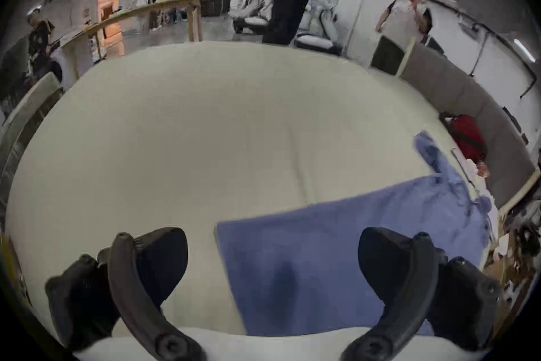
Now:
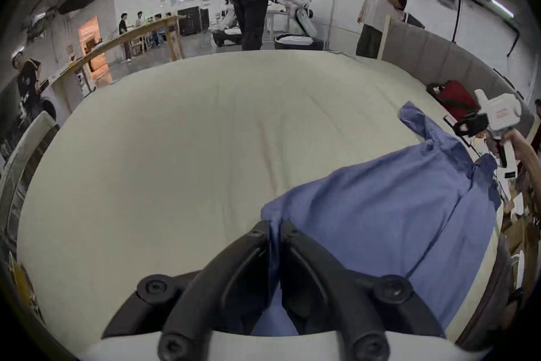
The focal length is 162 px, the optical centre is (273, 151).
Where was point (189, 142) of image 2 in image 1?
[213, 141]
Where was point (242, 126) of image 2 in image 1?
[272, 131]
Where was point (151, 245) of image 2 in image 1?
hidden
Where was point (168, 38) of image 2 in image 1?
[189, 17]
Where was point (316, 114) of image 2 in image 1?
[343, 131]
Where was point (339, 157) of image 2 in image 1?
[363, 181]
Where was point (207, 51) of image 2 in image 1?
[224, 37]
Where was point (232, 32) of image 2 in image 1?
[253, 21]
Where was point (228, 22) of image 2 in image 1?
[250, 11]
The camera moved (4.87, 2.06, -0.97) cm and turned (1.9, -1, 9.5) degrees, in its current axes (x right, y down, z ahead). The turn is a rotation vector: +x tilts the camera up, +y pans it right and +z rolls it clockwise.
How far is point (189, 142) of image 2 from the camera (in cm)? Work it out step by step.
Match in image 1: (213, 141)
Lens distortion: too large to triangulate
Estimated depth: about 23.4 cm
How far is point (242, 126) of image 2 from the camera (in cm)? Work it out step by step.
Match in image 1: (272, 131)
Lens distortion: small
Without the rotation = (272, 131) rotated by (-1.9, 1, -9.5) degrees = (272, 137)
Disparity in x = 272 - 242 = 30 px
Pixels from centre = 272 - 273 = -1 px
Depth = (focal length * move right - pixels from centre * move ahead) / disparity = (162 * 4.87 - (-1) * (-0.97)) / 30 = (788.94 - 0.97) / 30 = 787.97 / 30 = 26.3 cm
